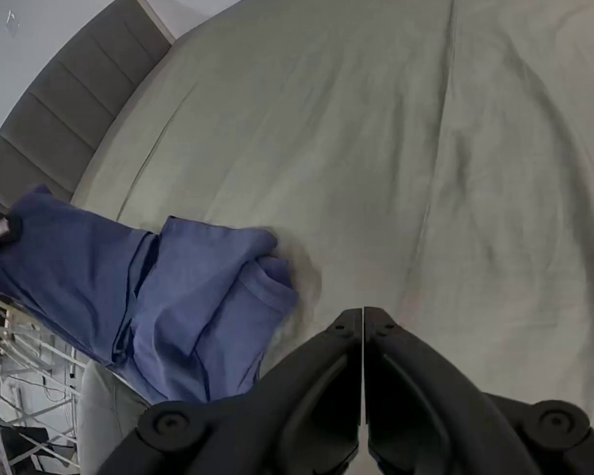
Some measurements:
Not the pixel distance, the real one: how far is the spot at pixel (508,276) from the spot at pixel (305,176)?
About 186 mm.
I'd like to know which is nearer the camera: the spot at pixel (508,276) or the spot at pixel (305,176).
The spot at pixel (508,276).
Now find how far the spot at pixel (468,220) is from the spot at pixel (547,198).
About 65 mm.
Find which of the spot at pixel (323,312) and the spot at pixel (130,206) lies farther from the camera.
The spot at pixel (130,206).
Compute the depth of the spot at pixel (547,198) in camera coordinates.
About 136 mm.
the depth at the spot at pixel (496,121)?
About 174 mm.
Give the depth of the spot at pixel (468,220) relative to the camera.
About 164 mm.
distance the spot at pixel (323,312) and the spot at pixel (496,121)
About 212 mm.
